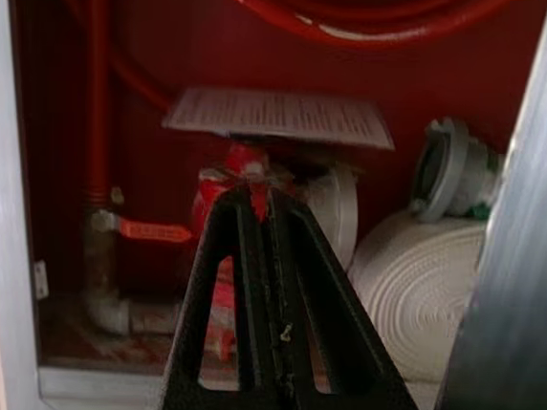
Between the surface at (168, 216) and the surface at (204, 190), the nearer to the camera turns out to be the surface at (204, 190).
From the lens, the surface at (83, 293) is about sixty-eight centimetres away.
Looking through the camera, the inspection card at (278, 116) is about fifty-eight centimetres away.
The surface at (98, 248) is at a depth of sixty-five centimetres.
